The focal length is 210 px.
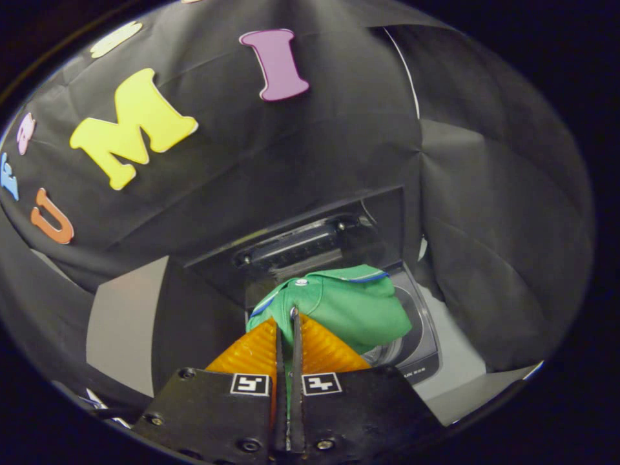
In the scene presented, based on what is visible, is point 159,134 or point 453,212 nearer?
point 159,134

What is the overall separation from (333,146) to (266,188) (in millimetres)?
270

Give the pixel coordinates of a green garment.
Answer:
[352,304]

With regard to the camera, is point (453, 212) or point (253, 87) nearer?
point (253, 87)

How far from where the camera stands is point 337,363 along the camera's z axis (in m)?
0.08

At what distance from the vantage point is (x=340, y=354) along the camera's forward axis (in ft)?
0.29

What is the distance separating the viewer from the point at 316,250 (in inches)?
13.27

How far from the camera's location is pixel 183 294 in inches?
11.98

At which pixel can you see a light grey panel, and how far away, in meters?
[126,323], 0.213 meters

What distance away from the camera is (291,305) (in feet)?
0.47

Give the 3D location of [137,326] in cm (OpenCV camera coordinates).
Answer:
(-26.7, 17.2, 20.5)

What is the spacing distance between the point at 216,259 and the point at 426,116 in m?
0.71

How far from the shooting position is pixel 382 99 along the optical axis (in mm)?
458

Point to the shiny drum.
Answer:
[385,353]

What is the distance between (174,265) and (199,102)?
44.4 centimetres

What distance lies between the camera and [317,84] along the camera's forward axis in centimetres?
43.4

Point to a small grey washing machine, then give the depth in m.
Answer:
(421, 352), 0.268 m

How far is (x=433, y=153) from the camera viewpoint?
1.739ft

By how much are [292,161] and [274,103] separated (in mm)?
225

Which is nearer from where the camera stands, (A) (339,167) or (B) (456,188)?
(B) (456,188)

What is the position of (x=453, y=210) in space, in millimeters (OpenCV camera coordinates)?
(477, -82, 560)
